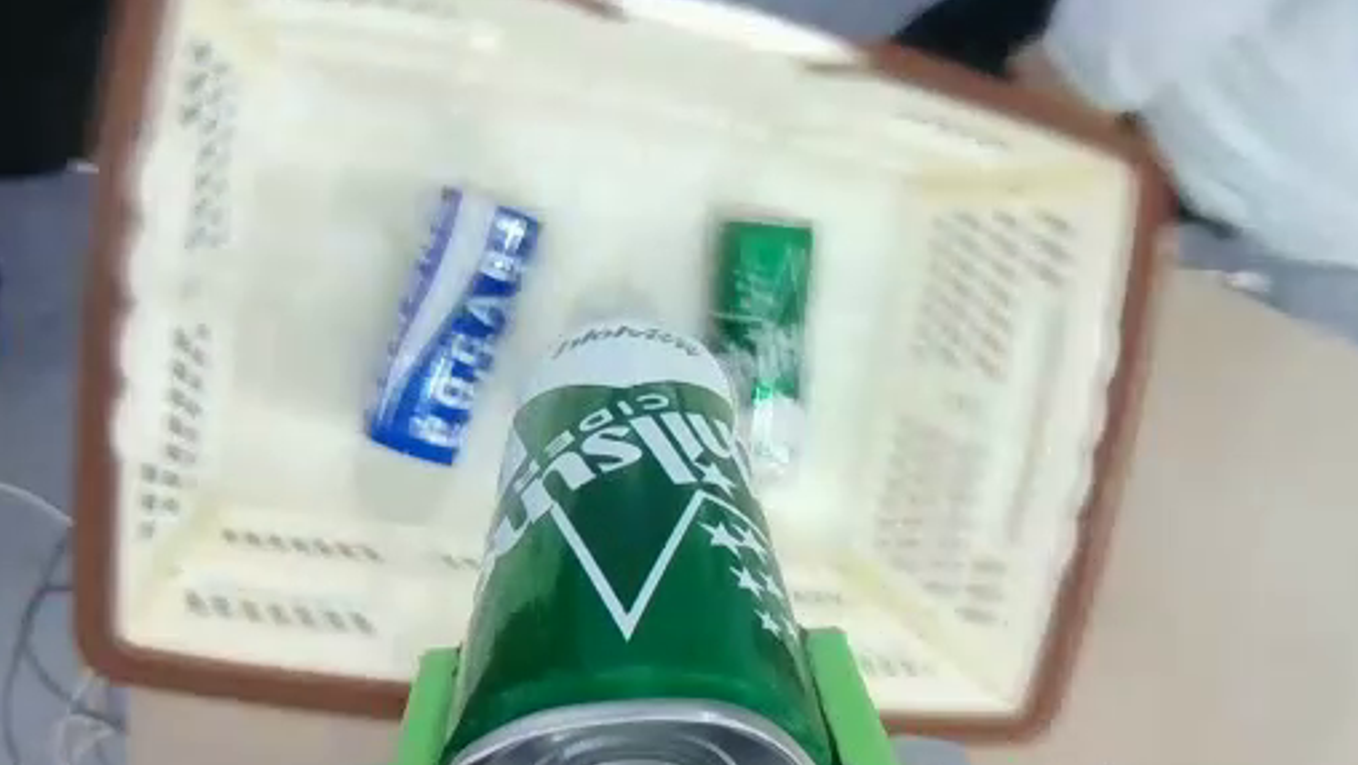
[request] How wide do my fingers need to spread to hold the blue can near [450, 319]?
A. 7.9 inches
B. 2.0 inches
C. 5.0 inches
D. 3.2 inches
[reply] B. 2.0 inches
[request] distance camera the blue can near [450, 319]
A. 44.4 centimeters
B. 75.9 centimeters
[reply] A. 44.4 centimeters
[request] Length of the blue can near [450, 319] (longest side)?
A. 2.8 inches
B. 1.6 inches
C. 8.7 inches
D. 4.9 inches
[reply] D. 4.9 inches
